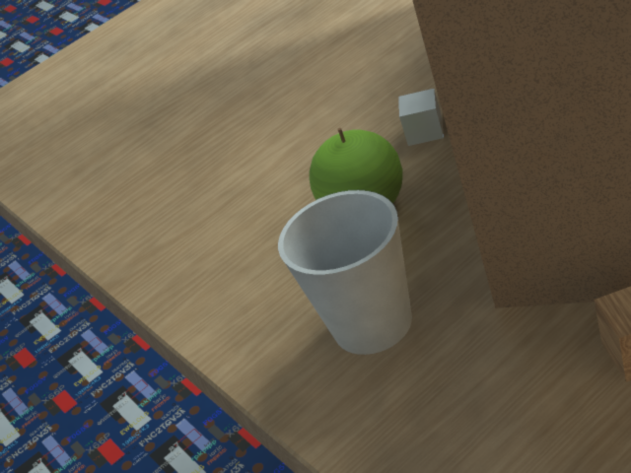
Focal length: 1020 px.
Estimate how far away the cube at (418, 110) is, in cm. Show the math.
Actual size ≈ 3.6 cm
Endpoints: (414, 92), (426, 141)
Size in pixels = sqrt((426 - 414)^2 + (141 - 92)^2) = 50 px
Distance = focal length * actual size / size in pixels = 1020 * 3.6 / 50 = 73.4 cm
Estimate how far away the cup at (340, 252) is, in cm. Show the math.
Actual size ≈ 9.3 cm
Endpoints: (332, 194), (355, 353)
Size in pixels = sqrt((355 - 332)^2 + (353 - 194)^2) = 161 px
Distance = focal length * actual size / size in pixels = 1020 * 9.3 / 161 = 58.9 cm
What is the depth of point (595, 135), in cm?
49.4
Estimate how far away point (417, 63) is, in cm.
81.5
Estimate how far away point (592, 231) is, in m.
0.535
